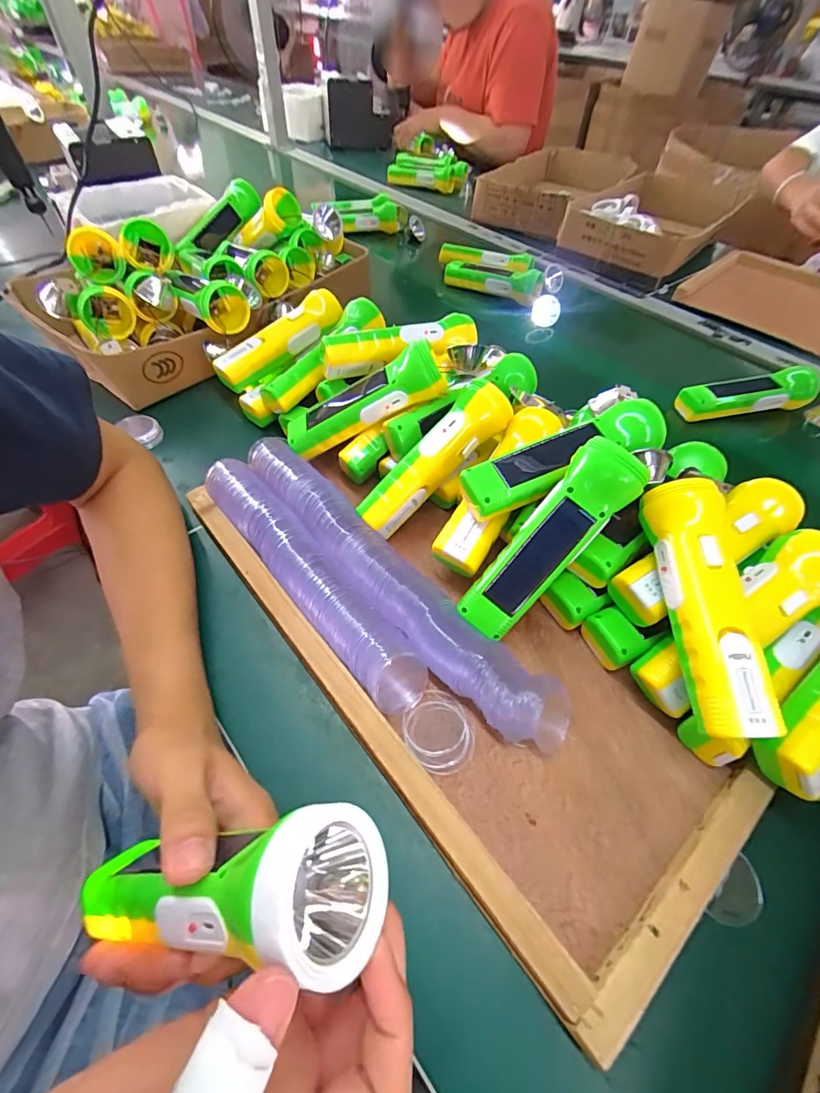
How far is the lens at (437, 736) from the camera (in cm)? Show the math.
Edges: (411, 707), (468, 758)
True size ~ 5.4 cm
Size in pixels = sqrt((468 - 411)**2 + (758 - 707)**2) = 76 px
Focal length ~ 440 px
Depth = focal length * true size / size in pixels = 440 * 5.4 / 76 = 31.3 cm
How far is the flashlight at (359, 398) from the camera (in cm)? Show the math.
Edges: (286, 440), (436, 363)
True size ~ 16.5 cm
Size in pixels = sqrt((436 - 286)**2 + (440 - 363)**2) = 169 px
Depth = focal length * true size / size in pixels = 440 * 16.5 / 169 = 43.0 cm
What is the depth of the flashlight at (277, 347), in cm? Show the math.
Edges: (222, 383), (339, 301)
True size ~ 16.7 cm
Size in pixels = sqrt((339 - 222)**2 + (383 - 301)**2) = 143 px
Depth = focal length * true size / size in pixels = 440 * 16.7 / 143 = 51.4 cm
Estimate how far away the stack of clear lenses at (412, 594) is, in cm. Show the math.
Edges: (249, 459), (565, 739)
True size ~ 35.3 cm
Size in pixels = sqrt((565 - 249)**2 + (739 - 459)**2) = 422 px
Depth = focal length * true size / size in pixels = 440 * 35.3 / 422 = 36.8 cm
